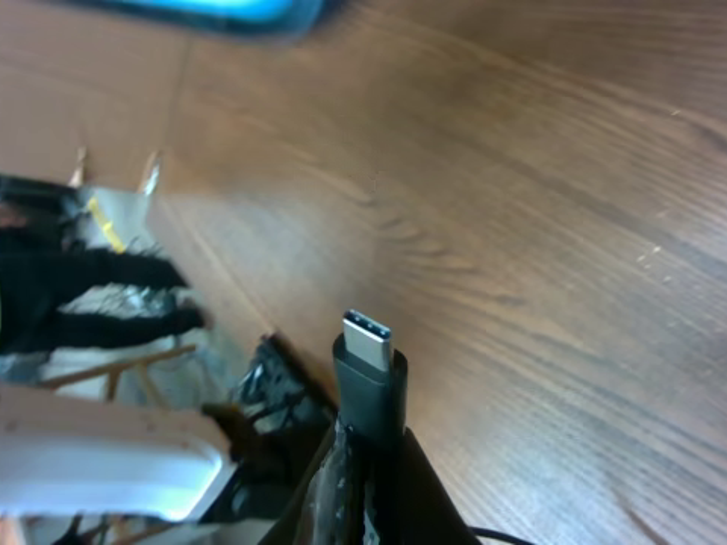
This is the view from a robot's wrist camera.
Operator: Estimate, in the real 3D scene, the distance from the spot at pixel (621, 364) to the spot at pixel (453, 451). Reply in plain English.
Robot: The distance separating the spot at pixel (621, 364) and the spot at pixel (453, 451) is roughly 16 centimetres.
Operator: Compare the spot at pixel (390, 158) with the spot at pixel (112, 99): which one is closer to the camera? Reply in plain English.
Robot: Checking the spot at pixel (390, 158) against the spot at pixel (112, 99), the one with less depth is the spot at pixel (390, 158).
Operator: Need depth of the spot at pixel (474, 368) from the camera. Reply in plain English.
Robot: From the lens, the spot at pixel (474, 368) is about 40 centimetres away.
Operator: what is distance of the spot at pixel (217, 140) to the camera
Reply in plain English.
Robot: The distance between the camera and the spot at pixel (217, 140) comes out to 69 centimetres.
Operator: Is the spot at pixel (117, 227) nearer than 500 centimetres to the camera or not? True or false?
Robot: True
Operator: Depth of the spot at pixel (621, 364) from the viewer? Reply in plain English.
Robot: The depth of the spot at pixel (621, 364) is 32 centimetres.
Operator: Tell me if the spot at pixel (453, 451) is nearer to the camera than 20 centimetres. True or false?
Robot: False
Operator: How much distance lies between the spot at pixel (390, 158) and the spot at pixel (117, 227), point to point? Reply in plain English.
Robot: The spot at pixel (390, 158) and the spot at pixel (117, 227) sit about 266 centimetres from each other.
